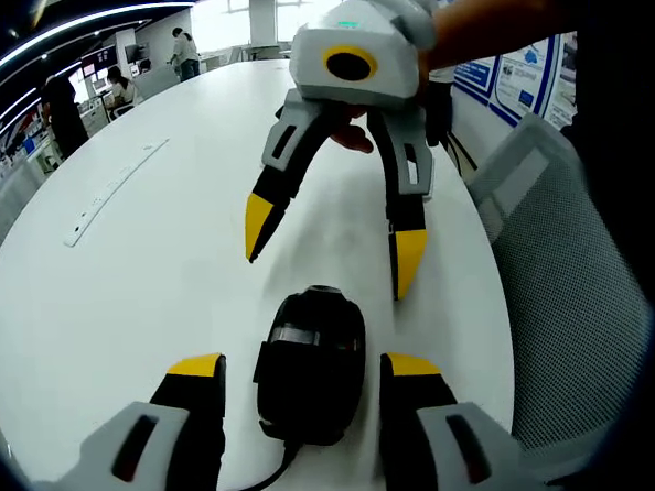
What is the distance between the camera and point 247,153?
1.061 feet

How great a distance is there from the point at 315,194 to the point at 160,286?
0.198m

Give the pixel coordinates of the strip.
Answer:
(113,188)

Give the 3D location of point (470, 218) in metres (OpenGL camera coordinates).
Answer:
(0.198, 0.038, -0.276)

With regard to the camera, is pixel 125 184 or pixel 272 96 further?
pixel 272 96

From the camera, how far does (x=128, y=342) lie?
0.134 metres

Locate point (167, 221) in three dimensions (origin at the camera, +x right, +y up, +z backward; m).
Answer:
(-0.187, 0.029, -0.225)

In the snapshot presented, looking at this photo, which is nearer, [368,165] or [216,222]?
[216,222]

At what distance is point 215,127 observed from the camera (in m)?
0.395

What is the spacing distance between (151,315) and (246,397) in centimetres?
11.2

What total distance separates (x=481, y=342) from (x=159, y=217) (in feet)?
1.237

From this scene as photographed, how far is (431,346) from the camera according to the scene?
167 millimetres

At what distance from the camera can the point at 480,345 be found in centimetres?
16.8

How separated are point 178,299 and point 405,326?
198 millimetres

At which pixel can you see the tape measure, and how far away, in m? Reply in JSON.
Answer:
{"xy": [311, 362], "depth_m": 0.080}

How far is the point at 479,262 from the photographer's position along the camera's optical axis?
228mm

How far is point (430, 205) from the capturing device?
0.281 metres

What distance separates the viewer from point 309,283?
19.6 cm

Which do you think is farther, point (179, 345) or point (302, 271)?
point (302, 271)
